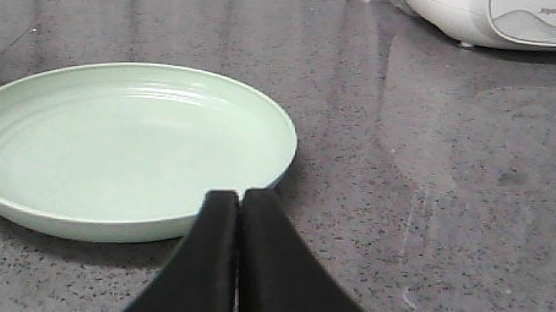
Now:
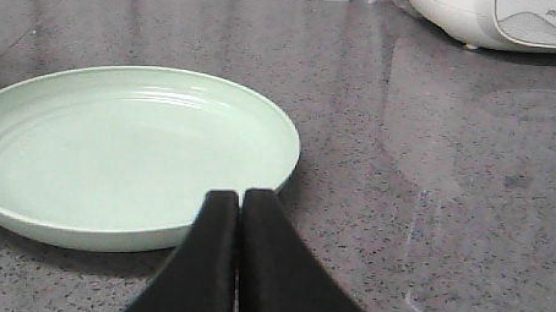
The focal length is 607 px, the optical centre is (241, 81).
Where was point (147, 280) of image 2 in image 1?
[148, 272]
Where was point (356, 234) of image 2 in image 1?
[352, 226]
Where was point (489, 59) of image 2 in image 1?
[484, 57]
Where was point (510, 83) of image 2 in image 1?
[504, 81]
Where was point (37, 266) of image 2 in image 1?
[40, 256]
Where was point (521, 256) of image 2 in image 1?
[513, 248]
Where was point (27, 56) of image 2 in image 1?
[28, 54]
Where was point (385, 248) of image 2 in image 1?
[380, 240]
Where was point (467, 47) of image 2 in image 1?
[462, 44]
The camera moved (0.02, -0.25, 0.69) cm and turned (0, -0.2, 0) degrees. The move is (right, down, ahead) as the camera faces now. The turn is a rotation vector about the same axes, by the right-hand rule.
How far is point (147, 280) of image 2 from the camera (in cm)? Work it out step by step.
Same point in image 1: (148, 272)
Lens distortion: small
With the camera's turn undone = (148, 272) rotated by (0, 0.2, 0) degrees = (150, 272)
Shift in y = 272 - 280 = -8 px, too small to triangulate
Depth by eye: about 28.0 cm
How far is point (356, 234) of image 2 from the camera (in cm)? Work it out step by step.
Same point in image 1: (352, 226)
Lens distortion: small
With the camera's turn undone = (352, 226) rotated by (0, 0.2, 0) degrees = (354, 226)
Shift in y = 226 - 234 = -8 px, too small to triangulate
Depth by eye: about 32.8 cm
